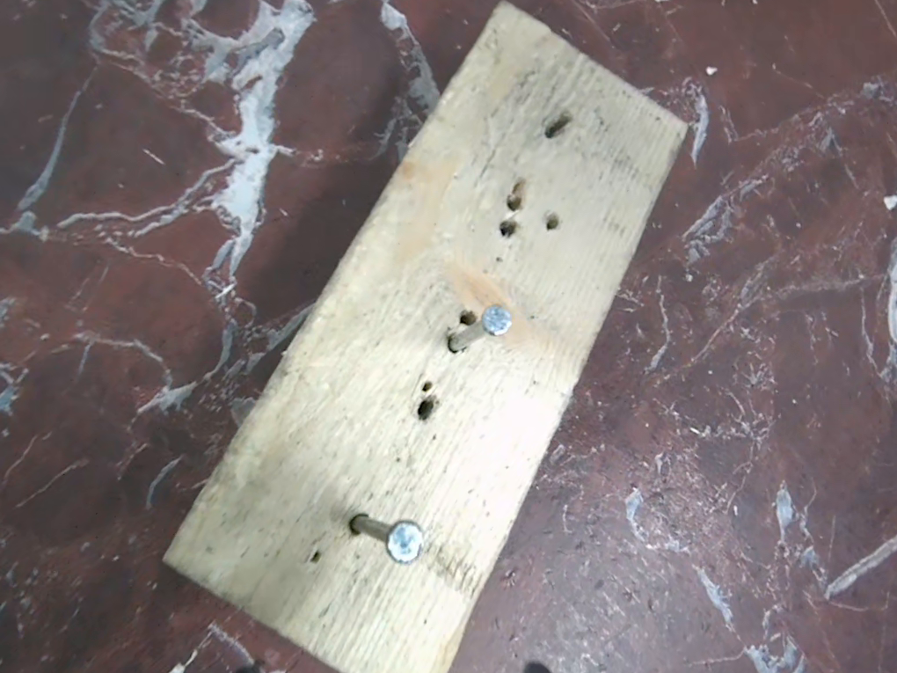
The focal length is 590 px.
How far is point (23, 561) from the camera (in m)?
0.180
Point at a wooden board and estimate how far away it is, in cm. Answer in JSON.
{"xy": [540, 134], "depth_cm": 19.8}
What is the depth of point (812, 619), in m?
0.221
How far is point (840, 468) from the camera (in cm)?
23.7
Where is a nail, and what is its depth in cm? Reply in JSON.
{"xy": [492, 325], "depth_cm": 16.7}
